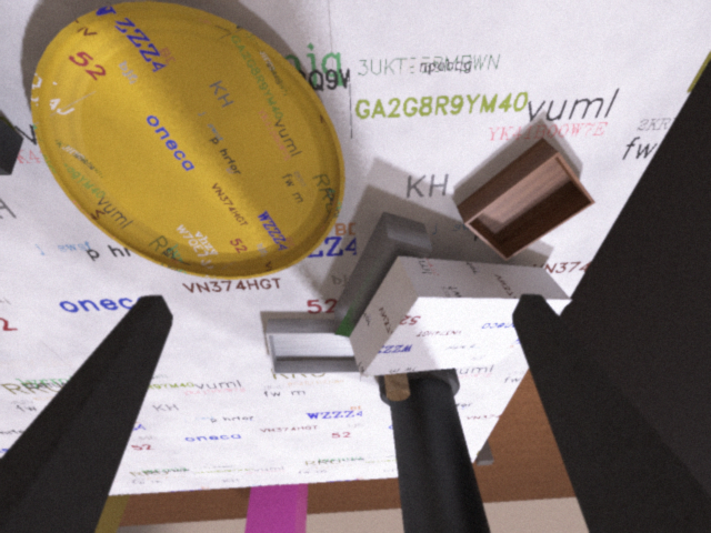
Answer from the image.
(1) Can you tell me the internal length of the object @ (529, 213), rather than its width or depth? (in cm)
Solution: 6.1
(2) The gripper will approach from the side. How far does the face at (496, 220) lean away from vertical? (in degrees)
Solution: 90
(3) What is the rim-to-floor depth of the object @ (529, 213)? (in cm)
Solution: 1.9
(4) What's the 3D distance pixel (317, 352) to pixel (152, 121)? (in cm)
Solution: 24.2
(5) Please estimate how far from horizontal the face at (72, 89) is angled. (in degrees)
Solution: 32
